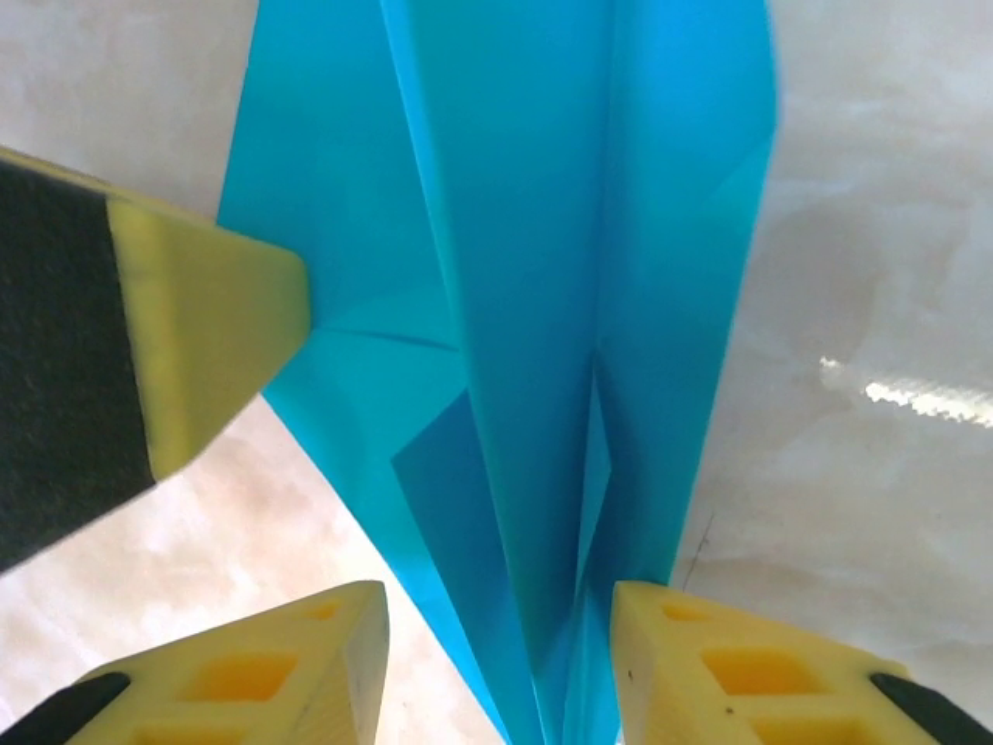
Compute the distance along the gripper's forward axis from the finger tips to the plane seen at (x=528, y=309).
28 mm from the fingertips.
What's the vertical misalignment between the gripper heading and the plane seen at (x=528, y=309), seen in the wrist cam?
Nudge it 39 mm up.
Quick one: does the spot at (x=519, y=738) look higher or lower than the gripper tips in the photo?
In the photo, the spot at (x=519, y=738) appears lower than the gripper tips.
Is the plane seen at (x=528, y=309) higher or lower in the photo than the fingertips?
In the photo, the plane seen at (x=528, y=309) appears higher than the fingertips.
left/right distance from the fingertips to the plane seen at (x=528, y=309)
For the plane seen at (x=528, y=309): 5 mm to the right.
